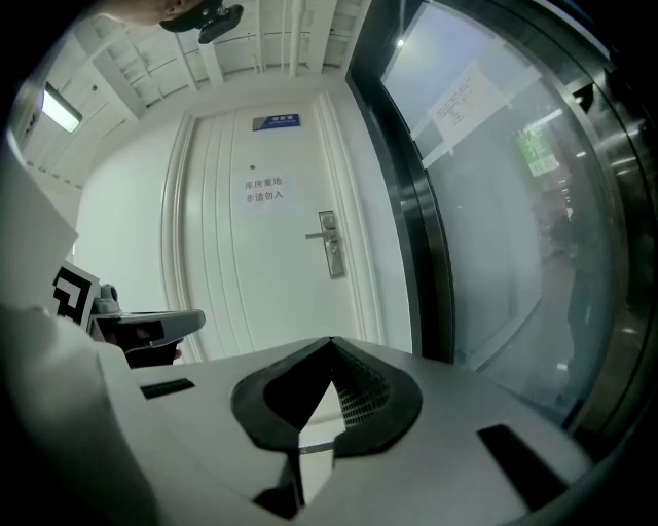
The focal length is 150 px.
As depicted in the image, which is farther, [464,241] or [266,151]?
[266,151]

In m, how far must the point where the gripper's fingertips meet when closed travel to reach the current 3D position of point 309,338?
0.666

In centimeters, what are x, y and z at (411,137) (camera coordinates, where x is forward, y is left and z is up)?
(62.2, -41.6, 65.0)

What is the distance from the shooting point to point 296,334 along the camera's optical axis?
0.680 metres

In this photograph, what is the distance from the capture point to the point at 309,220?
0.719m

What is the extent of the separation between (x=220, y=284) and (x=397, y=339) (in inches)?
36.32

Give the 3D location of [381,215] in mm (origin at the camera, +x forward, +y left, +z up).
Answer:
(756, -259, 242)

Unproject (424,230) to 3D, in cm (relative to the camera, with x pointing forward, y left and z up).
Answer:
(70.9, -46.8, 16.1)

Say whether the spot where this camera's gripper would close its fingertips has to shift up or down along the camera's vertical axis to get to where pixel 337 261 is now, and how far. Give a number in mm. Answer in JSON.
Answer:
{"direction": "up", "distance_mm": 57}

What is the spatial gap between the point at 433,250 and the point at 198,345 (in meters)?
1.241

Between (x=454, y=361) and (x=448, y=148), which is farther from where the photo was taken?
(x=454, y=361)

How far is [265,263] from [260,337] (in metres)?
0.349

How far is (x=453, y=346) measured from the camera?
0.601 m

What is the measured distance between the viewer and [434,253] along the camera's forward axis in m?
0.678

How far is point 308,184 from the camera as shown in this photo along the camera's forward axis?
0.726 m

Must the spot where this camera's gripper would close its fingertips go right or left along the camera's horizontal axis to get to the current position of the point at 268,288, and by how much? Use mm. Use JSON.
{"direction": "left", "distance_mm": 276}

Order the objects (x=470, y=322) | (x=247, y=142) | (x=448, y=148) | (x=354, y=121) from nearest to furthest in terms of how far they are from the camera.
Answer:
1. (x=448, y=148)
2. (x=470, y=322)
3. (x=247, y=142)
4. (x=354, y=121)

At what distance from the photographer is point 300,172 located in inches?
28.41

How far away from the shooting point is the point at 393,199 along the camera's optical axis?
0.743m

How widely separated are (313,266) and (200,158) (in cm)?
88.8

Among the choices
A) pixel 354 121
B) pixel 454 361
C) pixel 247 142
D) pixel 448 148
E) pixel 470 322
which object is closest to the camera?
pixel 448 148

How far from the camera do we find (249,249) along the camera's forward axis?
0.662 m

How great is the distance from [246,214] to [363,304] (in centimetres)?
69.9

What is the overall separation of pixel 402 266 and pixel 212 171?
3.703ft

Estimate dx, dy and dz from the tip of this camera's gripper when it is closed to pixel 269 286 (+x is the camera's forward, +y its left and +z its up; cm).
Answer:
(56.5, 27.1, -5.5)

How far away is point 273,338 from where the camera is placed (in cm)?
66.0

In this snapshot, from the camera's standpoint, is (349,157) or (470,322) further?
(349,157)
